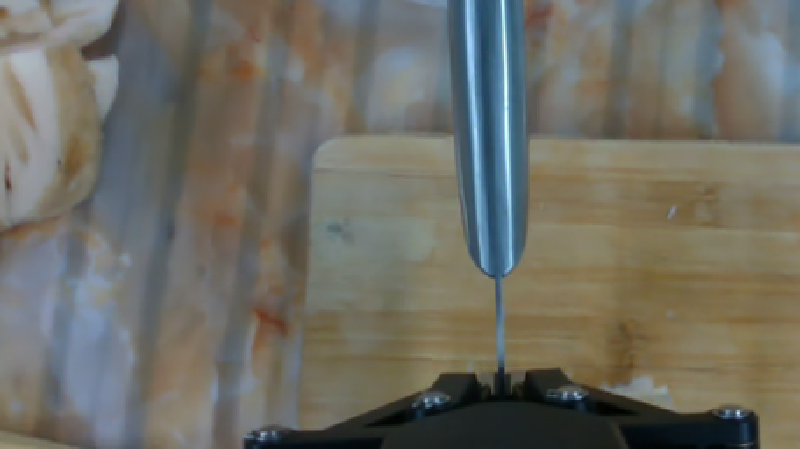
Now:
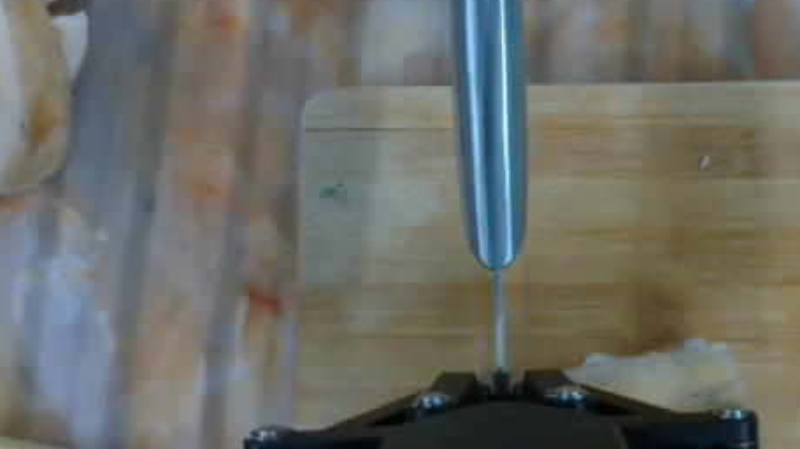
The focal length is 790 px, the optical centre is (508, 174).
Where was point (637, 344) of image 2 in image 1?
[606, 372]
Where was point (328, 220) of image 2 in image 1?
[335, 253]
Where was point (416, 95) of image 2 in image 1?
[417, 142]
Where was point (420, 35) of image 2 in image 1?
[421, 87]
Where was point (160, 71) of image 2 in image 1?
[184, 110]
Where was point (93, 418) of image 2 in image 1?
[114, 423]
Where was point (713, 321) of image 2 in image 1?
[674, 353]
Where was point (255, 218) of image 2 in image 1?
[267, 247]
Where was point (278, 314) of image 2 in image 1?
[284, 334]
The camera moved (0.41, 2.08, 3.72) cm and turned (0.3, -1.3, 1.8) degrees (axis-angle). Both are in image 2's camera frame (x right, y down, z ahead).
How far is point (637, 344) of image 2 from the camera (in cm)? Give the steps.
In image 1: (606, 372)
Lens distortion: small
Without the rotation = (606, 372) rotated by (-0.3, 1.3, -1.8) degrees = (631, 374)
Disparity in y = 374 - 344 = 30 px
Pixels from centre = 374 - 174 = 200 px
Depth = (focal length × move down - pixels from centre × move ahead) / disparity = (790 × 2.08 - 200 × 3.72) / 30 = (1643.2 - 744) / 30 = 899.2 / 30 = 30.0 cm
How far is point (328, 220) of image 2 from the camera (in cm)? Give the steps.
In image 1: (335, 253)
Lens distortion: small
Without the rotation = (335, 253) rotated by (-0.3, 1.3, -1.8) degrees = (356, 262)
Disparity in y = 262 - 220 = 42 px
Pixels from centre = 262 - 174 = 88 px
Depth = (focal length × move down - pixels from centre × move ahead) / disparity = (790 × 2.08 - 88 × 3.72) / 42 = (1643.2 - 327.36) / 42 = 1315.84 / 42 = 31.3 cm
